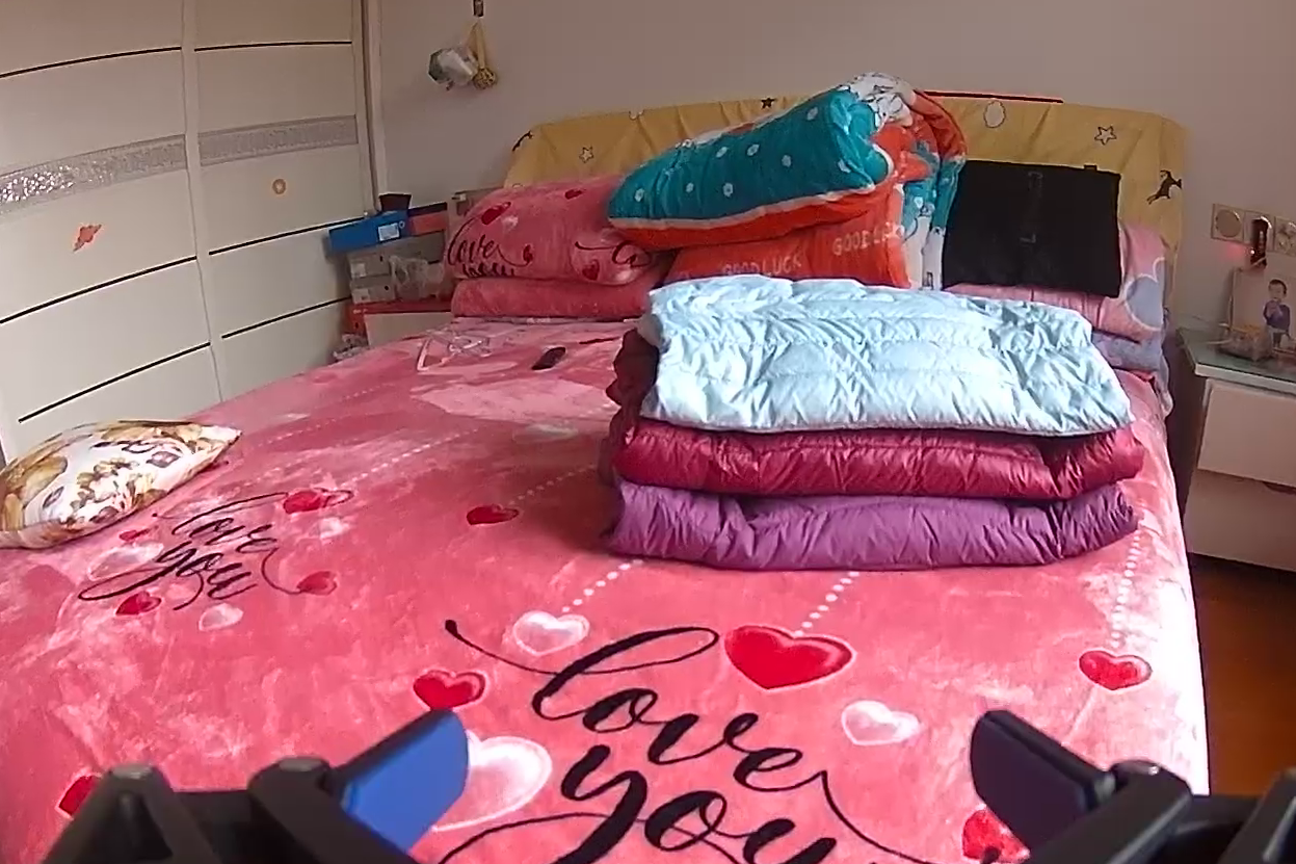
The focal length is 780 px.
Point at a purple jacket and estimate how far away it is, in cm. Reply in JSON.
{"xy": [864, 529], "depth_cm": 65.1}
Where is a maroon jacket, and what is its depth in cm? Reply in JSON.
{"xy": [874, 462], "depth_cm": 63.9}
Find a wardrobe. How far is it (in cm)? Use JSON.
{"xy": [157, 171], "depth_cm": 172.3}
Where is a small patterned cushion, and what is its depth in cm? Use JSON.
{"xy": [89, 482], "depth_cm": 71.0}
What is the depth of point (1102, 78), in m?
1.451
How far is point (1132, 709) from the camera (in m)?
0.472
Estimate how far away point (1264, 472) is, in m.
1.291
